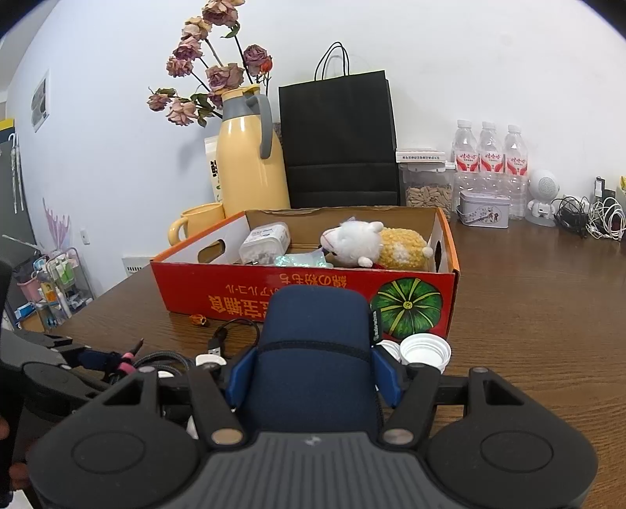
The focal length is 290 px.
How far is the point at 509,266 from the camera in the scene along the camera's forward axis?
355 millimetres

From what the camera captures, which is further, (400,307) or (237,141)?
(237,141)

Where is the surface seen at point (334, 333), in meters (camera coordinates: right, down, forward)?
(0.008, 0.022, 0.124)

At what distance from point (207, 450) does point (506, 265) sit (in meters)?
0.432

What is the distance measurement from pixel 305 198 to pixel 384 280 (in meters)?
0.478

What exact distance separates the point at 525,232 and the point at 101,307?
798mm

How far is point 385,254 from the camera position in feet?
1.070

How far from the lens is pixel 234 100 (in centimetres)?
47.2

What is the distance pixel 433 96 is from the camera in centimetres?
54.0

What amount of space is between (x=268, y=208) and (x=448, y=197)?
36.0cm

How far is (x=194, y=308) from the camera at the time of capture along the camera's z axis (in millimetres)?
316

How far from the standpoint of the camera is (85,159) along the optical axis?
1.002m

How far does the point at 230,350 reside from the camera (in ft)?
0.863

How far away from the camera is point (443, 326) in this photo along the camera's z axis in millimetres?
224

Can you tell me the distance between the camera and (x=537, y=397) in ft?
0.526

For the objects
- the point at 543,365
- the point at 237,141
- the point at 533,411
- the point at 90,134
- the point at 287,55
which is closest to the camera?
the point at 533,411

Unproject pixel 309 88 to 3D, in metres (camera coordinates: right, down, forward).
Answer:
(-0.012, -0.429, 0.543)

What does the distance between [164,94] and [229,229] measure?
0.493 metres

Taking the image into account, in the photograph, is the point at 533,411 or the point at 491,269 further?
the point at 491,269

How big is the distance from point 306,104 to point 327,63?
6.35 inches

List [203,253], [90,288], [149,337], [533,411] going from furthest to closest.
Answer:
[90,288] → [203,253] → [149,337] → [533,411]

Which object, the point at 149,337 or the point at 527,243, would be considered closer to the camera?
the point at 149,337

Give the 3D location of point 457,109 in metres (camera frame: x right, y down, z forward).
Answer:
(0.336, -0.405, 0.533)
